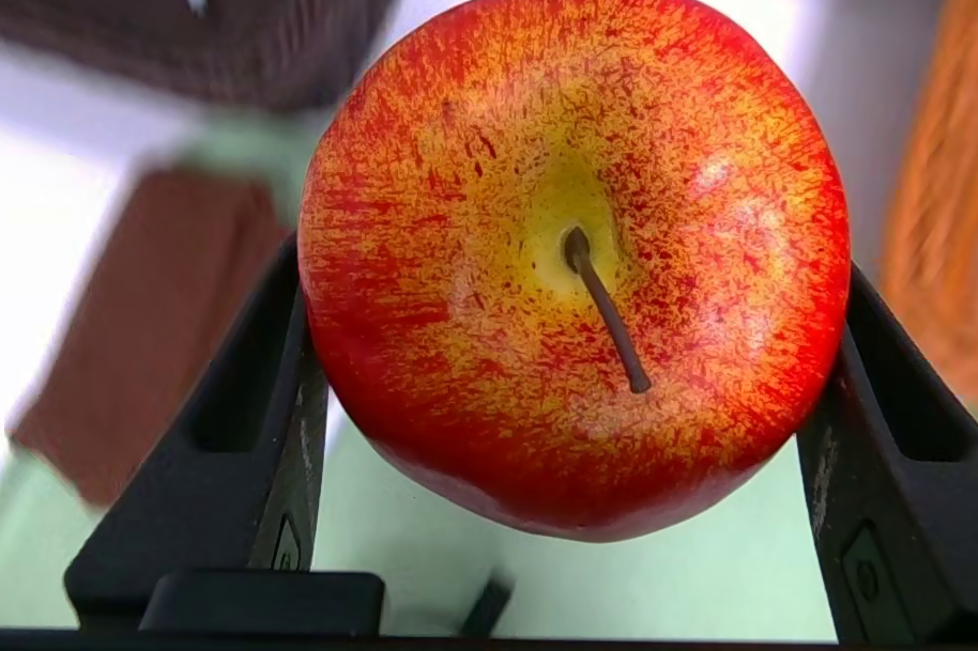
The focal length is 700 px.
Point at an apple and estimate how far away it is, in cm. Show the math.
Location: (576, 230)
Endpoints: (472, 0), (680, 520)
Size in the image = √((680 − 472)² + (520 − 0)²) = 560 px
Actual size ≈ 7.2 cm
Distance = focal length × actual size / size in the image = 700 × 7.2 / 560 = 9.0 cm
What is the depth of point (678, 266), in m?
0.083
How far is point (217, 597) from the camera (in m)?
0.063
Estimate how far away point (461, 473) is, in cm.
8.6
